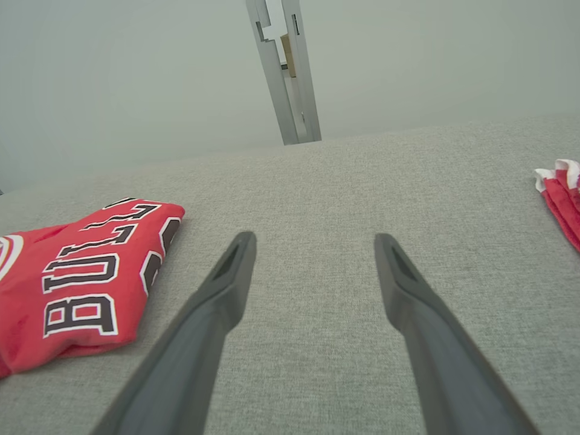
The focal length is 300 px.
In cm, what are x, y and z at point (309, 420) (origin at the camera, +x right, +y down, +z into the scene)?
(1.0, 10.1, 14.6)

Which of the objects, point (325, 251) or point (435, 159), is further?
point (435, 159)

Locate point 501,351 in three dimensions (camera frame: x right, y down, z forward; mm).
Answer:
(109, 69, 146)

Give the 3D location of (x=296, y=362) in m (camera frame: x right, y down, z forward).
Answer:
(0.004, 0.082, 0.169)

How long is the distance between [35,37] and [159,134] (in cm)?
32.2

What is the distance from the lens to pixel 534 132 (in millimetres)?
310

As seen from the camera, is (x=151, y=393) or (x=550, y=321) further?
(x=550, y=321)

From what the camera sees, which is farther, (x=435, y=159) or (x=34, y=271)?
(x=435, y=159)

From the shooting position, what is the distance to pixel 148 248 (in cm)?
23.5

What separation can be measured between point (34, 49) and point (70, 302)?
0.769 meters

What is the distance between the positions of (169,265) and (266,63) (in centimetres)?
51.5

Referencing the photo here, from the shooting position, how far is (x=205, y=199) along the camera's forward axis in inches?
12.95

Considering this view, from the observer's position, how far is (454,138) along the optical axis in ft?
1.085

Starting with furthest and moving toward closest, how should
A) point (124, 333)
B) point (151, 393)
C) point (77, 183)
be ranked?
1. point (77, 183)
2. point (124, 333)
3. point (151, 393)

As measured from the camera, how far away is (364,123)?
0.668 metres

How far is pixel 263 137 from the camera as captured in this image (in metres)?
0.728

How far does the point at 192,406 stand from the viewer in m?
0.062

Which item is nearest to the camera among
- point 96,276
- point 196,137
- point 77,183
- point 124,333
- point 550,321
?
point 550,321

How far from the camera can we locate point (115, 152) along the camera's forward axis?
814mm

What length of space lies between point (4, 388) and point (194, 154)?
0.649 metres

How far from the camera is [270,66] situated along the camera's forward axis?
621 mm

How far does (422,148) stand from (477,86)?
392 mm

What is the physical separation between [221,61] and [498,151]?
556mm
